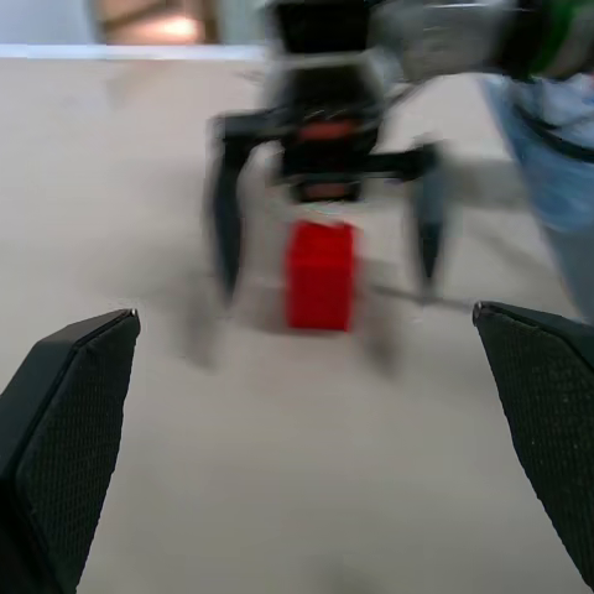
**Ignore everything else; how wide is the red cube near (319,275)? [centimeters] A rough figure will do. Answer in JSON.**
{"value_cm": 3}

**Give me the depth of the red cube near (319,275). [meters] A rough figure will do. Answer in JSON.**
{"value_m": 0.20}

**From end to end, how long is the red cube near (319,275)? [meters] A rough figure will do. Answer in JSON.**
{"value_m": 0.05}

